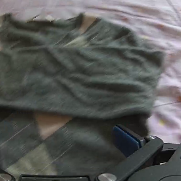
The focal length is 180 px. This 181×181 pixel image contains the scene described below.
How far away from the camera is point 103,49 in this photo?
11.34 inches

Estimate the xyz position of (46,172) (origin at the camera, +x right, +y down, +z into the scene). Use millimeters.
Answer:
(-50, 102, 197)

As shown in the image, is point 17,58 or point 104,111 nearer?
point 104,111

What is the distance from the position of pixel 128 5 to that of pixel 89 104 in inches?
10.58

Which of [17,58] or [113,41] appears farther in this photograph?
[113,41]

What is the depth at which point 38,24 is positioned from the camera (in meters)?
0.325

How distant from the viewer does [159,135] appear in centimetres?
23.2

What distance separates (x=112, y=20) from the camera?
348 mm

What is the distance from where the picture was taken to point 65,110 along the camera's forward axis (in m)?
0.235

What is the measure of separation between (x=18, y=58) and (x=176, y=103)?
26.3 centimetres

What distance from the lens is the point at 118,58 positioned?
0.924ft

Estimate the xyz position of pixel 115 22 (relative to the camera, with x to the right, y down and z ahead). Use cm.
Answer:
(5.5, -13.8, 34.6)

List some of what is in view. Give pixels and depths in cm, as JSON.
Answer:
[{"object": "grey knit sweater", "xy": [43, 69], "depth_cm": 26.4}]

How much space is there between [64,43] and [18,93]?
4.66 inches

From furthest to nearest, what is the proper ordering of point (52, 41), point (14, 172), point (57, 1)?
point (57, 1), point (52, 41), point (14, 172)

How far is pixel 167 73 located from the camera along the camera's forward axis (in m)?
0.289

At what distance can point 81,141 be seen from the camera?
220 mm

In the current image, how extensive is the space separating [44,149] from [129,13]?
32.2cm
